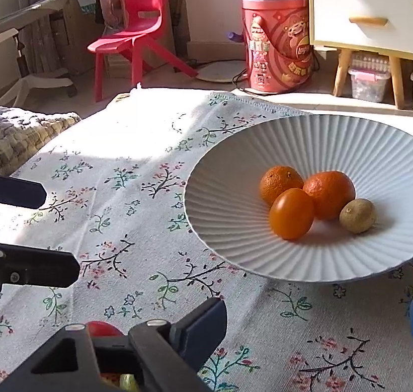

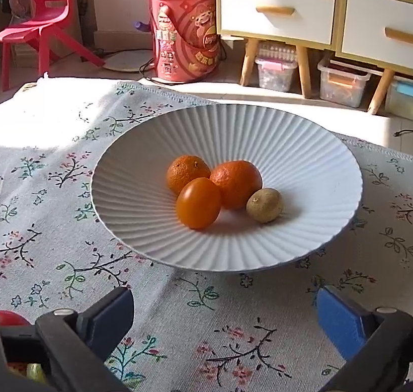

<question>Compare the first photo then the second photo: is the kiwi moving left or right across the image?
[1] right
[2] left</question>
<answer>[2] left</answer>
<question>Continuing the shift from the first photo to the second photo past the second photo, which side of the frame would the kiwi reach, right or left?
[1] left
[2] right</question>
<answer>[1] left</answer>
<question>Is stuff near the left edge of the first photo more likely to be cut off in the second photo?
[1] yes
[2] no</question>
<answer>[1] yes</answer>
